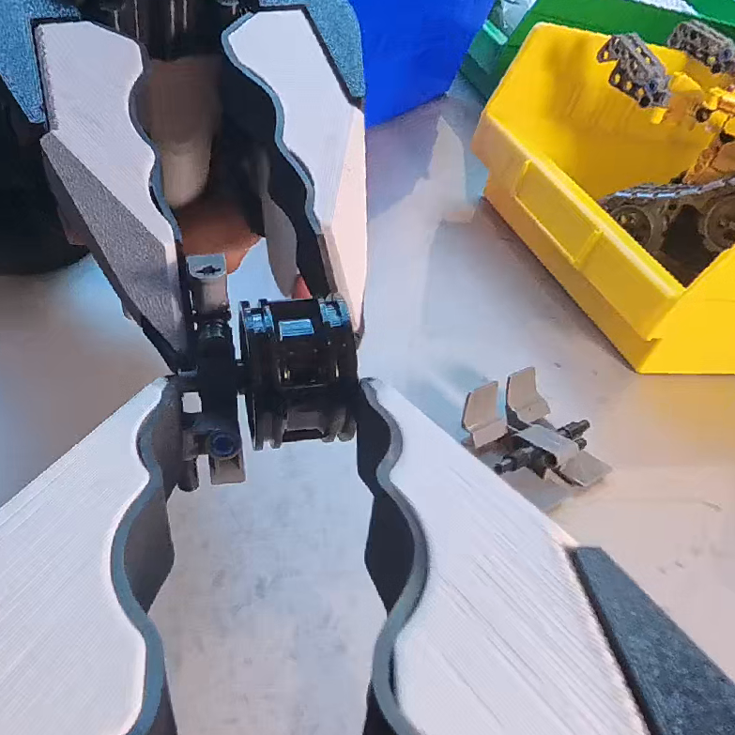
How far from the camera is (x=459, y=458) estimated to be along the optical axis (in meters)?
0.11

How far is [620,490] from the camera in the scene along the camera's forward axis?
1.089 feet

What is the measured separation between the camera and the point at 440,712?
71 millimetres

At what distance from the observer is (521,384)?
13.40 inches

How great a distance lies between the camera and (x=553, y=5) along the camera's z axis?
64.0cm

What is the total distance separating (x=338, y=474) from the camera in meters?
0.28

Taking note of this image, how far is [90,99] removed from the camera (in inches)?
7.03

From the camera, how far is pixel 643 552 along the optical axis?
30.5 centimetres

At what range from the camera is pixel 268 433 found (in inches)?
5.69
